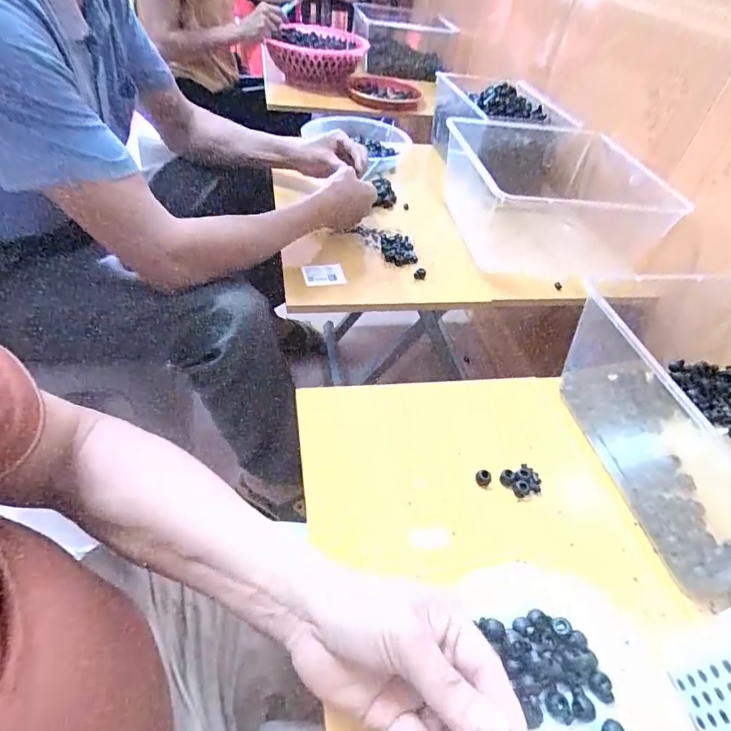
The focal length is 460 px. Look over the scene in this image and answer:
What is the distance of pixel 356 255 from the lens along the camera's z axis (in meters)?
0.734

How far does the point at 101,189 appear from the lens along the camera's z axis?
502 millimetres

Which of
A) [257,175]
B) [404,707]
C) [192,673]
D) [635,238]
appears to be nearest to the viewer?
[404,707]

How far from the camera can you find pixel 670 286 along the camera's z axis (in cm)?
70.1

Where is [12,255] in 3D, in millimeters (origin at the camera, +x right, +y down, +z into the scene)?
(-439, -136, 574)

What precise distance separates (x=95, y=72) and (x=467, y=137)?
58.5 cm

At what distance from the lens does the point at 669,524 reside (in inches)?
17.08

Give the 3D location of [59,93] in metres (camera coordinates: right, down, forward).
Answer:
(-0.295, -0.262, 0.445)

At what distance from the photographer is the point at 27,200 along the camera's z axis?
1.700ft

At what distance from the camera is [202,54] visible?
3.799 ft

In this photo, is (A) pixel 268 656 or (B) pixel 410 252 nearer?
(A) pixel 268 656

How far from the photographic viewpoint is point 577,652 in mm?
336

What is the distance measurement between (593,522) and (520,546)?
81 millimetres

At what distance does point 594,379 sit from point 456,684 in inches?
16.61

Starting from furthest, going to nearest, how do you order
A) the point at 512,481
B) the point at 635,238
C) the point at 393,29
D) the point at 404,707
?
1. the point at 393,29
2. the point at 635,238
3. the point at 512,481
4. the point at 404,707

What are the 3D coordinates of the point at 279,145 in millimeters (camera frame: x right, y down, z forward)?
(-142, -366, 770)

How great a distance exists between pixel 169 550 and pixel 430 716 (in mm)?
192

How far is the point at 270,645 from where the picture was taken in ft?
1.288

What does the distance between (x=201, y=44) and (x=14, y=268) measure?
2.772 ft

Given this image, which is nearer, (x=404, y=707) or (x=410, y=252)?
(x=404, y=707)

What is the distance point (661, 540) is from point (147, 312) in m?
0.633

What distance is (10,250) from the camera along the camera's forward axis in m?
0.569

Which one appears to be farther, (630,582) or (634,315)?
(634,315)
